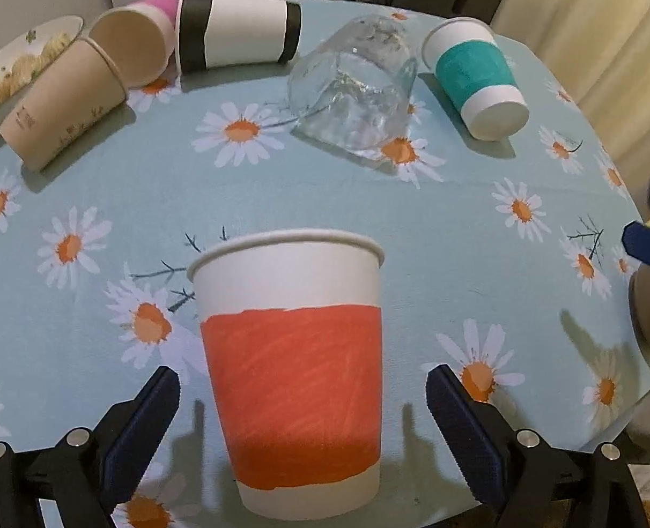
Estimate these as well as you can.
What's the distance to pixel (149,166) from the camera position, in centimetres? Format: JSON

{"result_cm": 18.4}

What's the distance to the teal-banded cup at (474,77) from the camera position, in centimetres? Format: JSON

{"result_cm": 20.3}

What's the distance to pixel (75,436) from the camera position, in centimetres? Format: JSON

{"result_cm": 5.9}

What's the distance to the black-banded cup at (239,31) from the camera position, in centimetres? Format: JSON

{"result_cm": 19.2}

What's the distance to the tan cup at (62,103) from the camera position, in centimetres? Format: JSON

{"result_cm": 14.5}

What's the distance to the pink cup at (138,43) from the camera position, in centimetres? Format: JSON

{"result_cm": 16.6}

